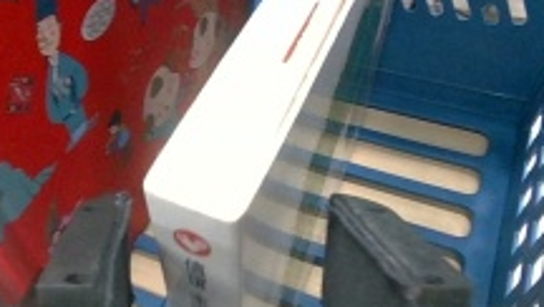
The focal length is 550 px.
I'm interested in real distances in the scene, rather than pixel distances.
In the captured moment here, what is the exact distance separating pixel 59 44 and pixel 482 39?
0.195 m

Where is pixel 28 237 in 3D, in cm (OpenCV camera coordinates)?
(-7.4, 2.5, 15.6)

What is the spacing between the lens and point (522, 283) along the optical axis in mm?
189

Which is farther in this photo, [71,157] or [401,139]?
[401,139]

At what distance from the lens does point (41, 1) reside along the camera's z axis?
0.447ft

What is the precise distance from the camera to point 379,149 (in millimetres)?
276

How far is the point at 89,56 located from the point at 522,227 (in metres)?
0.167

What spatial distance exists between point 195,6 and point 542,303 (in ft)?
0.508

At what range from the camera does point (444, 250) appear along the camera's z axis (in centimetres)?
24.0

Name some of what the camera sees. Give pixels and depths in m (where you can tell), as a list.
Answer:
- red book (26, 54): 0.136 m
- white book (278, 117)

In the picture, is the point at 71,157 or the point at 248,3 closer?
the point at 71,157

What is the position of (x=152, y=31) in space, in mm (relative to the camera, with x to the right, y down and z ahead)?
(-42, -43, 193)

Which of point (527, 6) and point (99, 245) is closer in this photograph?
point (99, 245)

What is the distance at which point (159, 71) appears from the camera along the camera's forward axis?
0.206 m

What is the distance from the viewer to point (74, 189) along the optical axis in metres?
0.172

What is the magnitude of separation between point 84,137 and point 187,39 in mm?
69

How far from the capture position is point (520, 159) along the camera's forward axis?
257mm

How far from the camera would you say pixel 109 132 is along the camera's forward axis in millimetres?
184
